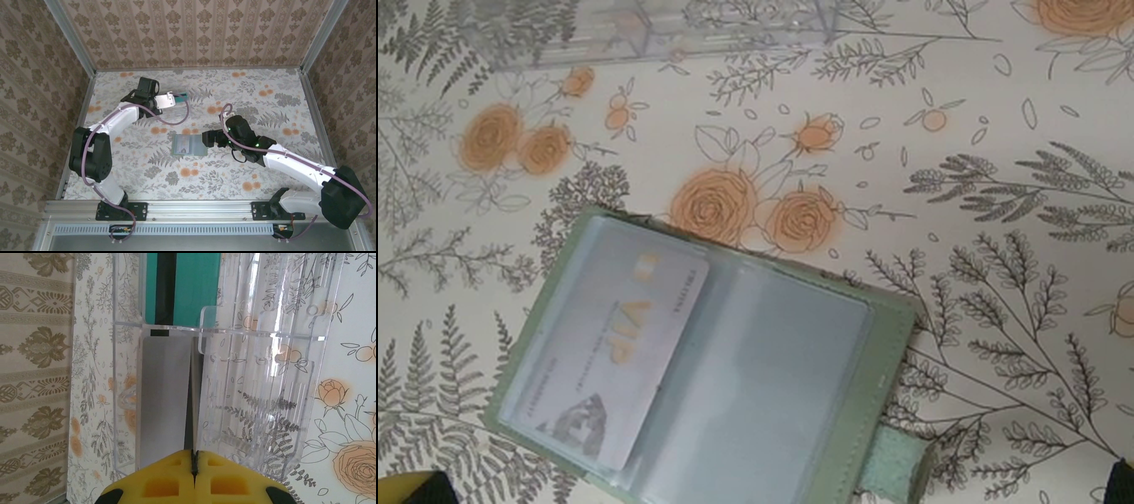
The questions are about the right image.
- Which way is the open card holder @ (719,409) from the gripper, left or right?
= left
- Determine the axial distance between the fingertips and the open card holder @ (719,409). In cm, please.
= 12.2
